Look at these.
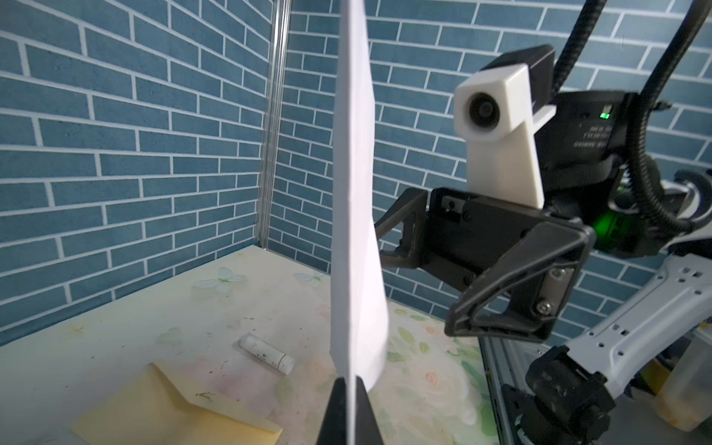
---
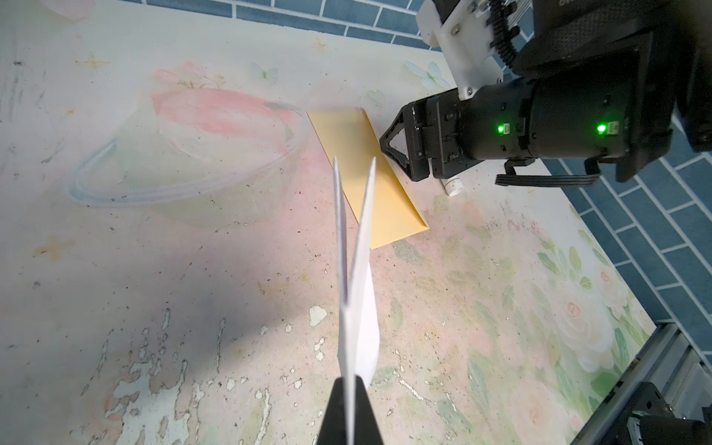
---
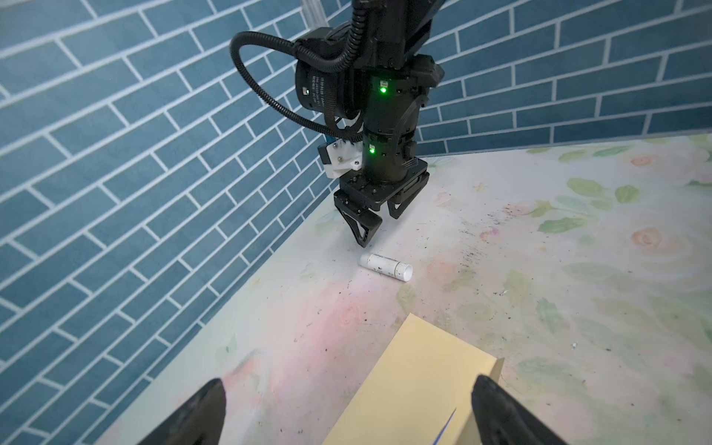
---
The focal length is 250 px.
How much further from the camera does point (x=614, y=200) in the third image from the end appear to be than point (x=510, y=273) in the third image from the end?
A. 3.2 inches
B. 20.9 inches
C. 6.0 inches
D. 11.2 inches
A. 3.2 inches

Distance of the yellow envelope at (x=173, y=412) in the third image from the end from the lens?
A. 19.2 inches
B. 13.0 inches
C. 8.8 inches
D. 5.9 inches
B. 13.0 inches

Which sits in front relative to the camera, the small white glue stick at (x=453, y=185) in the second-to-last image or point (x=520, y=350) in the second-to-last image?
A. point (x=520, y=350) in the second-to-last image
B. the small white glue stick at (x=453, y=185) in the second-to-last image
A. point (x=520, y=350) in the second-to-last image

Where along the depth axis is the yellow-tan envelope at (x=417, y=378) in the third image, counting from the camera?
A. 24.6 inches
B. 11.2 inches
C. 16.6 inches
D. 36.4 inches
B. 11.2 inches

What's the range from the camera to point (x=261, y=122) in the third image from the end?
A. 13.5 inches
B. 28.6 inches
B. 28.6 inches

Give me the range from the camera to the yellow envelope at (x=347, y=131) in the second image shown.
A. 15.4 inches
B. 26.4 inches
A. 15.4 inches

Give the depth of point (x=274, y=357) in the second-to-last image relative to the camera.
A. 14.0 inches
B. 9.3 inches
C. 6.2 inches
B. 9.3 inches

